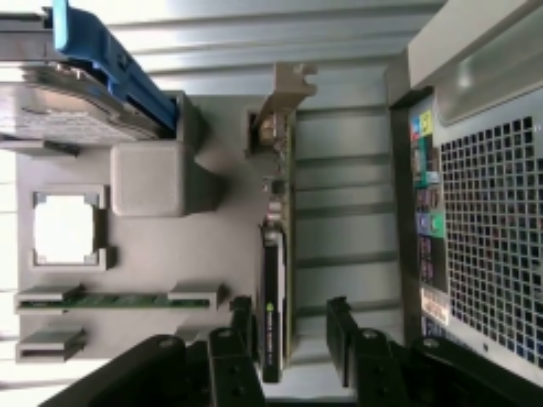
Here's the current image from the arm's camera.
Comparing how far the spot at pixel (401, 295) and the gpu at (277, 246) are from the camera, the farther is the spot at pixel (401, 295).
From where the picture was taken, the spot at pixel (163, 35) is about 267 mm away.
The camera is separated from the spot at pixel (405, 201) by 251 mm.
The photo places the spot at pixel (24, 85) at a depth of 121 mm.
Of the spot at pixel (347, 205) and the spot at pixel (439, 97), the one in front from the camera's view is the spot at pixel (439, 97).
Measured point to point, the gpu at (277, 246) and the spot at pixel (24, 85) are 132 mm apart.
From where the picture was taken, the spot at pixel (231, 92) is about 268 mm away.
